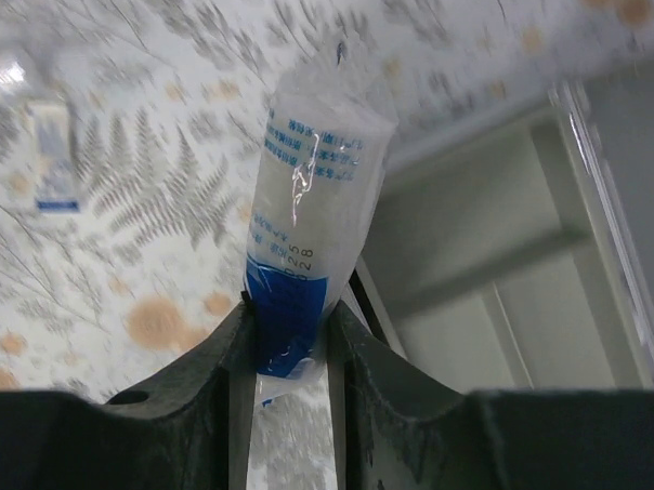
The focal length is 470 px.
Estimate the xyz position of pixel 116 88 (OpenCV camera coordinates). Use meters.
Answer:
(-0.161, -0.120, 0.348)

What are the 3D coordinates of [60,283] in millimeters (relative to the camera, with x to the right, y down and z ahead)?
(-218, 32, 365)

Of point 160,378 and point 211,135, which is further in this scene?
point 211,135

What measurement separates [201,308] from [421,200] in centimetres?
20.7

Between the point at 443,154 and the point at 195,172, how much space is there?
195 millimetres

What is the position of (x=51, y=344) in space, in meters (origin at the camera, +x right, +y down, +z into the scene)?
(-0.230, 0.083, 0.371)

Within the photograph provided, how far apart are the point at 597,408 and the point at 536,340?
330 mm

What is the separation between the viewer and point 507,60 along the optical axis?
389 mm

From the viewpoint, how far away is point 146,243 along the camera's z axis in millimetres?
370

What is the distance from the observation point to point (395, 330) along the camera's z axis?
293mm

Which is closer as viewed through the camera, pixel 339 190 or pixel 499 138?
pixel 339 190

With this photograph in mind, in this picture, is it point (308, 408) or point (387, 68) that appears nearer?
point (387, 68)

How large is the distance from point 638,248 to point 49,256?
41.9 cm

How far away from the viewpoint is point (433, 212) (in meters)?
0.286

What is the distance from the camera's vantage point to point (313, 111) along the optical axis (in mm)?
104

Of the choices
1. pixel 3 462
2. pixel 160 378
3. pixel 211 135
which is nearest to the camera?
pixel 3 462

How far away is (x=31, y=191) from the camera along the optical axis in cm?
35.1

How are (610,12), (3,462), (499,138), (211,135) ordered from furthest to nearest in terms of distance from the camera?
(610,12) → (211,135) → (499,138) → (3,462)

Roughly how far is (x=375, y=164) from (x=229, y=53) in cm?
28.8

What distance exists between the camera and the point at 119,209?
0.363 metres

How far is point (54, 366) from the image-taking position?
1.230 ft

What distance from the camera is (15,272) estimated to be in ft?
1.174

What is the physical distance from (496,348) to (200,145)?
267 mm
